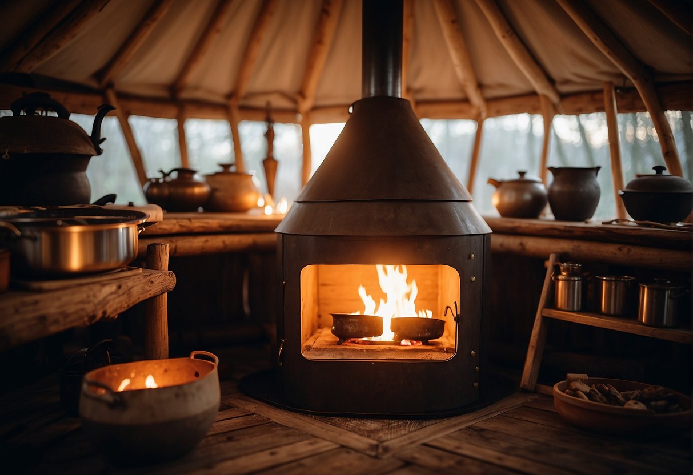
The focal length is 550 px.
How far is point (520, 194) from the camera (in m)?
3.434
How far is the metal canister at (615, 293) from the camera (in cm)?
264.3
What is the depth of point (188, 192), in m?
3.613
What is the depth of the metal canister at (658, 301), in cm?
244.9
